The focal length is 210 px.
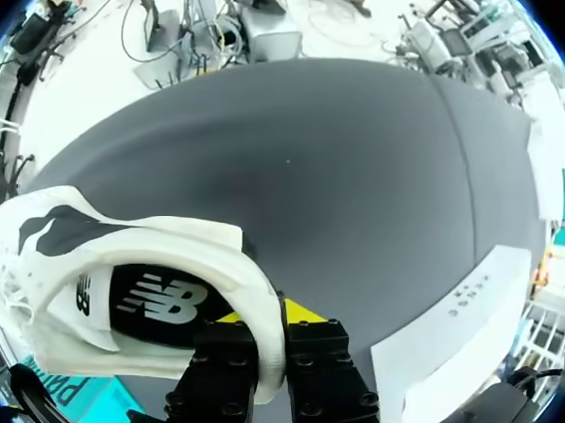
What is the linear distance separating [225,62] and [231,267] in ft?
3.382

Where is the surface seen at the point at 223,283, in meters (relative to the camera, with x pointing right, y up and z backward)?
(-0.024, -0.029, -0.081)

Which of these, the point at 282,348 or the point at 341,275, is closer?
the point at 282,348

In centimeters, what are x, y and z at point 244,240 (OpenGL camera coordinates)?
(-4.0, -3.0, -21.8)

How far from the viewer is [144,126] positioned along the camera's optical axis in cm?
20.4

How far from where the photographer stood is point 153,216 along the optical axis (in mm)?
206

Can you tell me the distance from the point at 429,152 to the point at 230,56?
0.960 meters

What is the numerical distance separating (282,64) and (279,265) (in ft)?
0.817

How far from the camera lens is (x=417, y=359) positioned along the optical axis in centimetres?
24.4

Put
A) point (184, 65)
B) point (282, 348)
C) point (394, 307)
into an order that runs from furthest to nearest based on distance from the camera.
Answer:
point (184, 65) → point (394, 307) → point (282, 348)

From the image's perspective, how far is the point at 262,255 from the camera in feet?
0.723

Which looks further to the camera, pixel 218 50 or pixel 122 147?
pixel 218 50

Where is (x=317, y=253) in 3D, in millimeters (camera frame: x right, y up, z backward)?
(39, -46, -227)

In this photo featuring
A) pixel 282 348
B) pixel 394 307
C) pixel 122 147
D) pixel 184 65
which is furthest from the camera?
pixel 184 65

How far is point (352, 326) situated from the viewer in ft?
0.766

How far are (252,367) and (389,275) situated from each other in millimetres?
231

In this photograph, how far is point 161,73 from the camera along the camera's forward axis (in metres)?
0.690

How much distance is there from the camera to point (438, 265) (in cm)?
25.0

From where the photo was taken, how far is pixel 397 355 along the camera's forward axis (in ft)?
0.775

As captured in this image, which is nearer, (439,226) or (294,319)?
(294,319)

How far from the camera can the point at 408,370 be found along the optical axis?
24.2cm

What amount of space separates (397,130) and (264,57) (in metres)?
0.887

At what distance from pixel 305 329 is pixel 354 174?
0.627 ft
